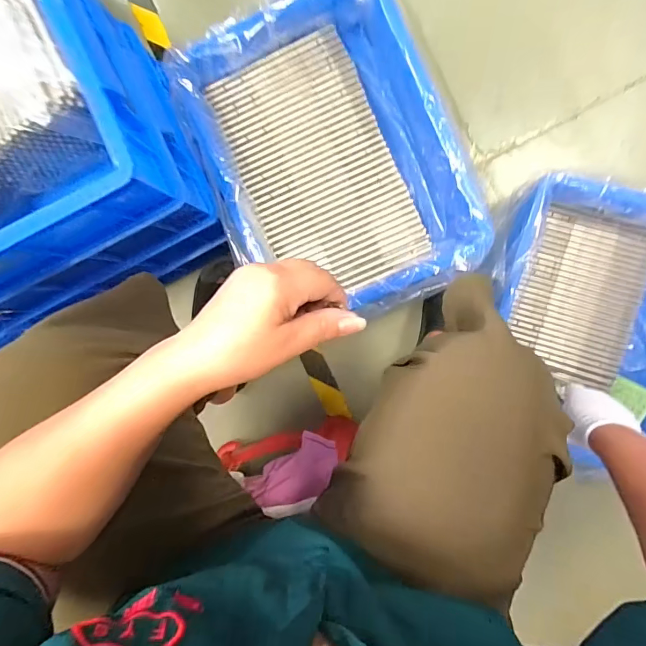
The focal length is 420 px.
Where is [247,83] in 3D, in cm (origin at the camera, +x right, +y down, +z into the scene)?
(-11.0, -35.2, 60.4)

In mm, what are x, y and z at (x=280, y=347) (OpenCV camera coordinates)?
(-28, 16, 281)

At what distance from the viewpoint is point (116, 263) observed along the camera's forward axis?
1.911 feet

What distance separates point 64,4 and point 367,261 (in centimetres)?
42.8

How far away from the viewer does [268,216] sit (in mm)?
602

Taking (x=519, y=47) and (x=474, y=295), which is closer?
(x=474, y=295)

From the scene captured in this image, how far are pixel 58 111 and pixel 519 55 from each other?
0.86m

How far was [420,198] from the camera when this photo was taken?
2.102 feet

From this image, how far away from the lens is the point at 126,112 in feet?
1.44

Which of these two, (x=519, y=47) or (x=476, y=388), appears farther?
(x=519, y=47)

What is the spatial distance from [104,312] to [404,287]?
35.8cm

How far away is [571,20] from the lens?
0.77 m

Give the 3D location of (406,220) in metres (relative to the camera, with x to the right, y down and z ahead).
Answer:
(0.123, -0.150, 0.598)

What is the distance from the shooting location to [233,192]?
0.56 metres

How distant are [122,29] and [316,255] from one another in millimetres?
391

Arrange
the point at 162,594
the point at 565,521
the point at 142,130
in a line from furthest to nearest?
the point at 565,521 → the point at 142,130 → the point at 162,594

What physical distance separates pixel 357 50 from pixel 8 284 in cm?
57.2

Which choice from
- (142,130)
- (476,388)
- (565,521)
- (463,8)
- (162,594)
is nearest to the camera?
(162,594)

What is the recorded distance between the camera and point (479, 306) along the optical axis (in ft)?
1.22

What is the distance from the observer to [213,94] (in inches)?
23.89

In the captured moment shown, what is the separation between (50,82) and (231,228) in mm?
239

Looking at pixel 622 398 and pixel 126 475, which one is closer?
pixel 126 475

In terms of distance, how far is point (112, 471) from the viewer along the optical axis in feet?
0.93
